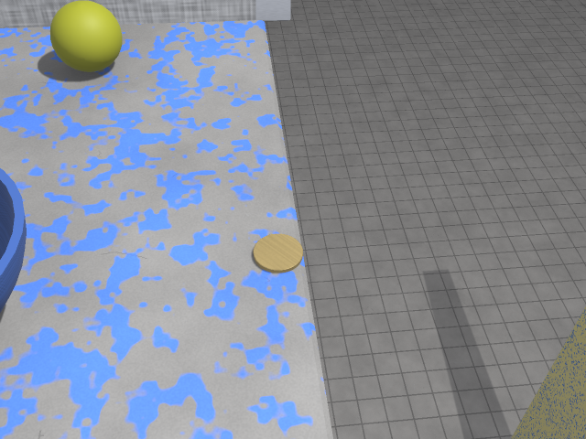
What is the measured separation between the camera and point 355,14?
216.8 centimetres

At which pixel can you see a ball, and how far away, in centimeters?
(86,36), 30.6 centimeters

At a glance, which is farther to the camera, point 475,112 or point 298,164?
point 475,112

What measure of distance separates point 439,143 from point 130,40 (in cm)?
138.5

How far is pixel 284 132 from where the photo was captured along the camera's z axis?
65.80 inches

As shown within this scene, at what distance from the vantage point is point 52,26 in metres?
0.310

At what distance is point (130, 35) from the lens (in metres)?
0.360

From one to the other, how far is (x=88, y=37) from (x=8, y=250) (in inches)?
6.06

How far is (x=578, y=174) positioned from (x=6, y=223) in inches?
62.44

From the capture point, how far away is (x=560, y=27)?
2129 millimetres

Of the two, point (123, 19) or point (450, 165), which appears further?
point (450, 165)

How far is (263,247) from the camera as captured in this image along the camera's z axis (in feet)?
0.789

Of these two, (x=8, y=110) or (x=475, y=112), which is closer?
(x=8, y=110)

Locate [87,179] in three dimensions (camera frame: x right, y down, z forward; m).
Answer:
(-0.088, -0.017, 0.269)

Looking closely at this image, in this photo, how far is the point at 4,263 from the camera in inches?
7.27

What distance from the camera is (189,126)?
0.979ft

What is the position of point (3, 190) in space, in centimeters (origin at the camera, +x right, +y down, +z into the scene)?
(-9.9, -1.0, 21.3)

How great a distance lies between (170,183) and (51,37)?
0.361ft
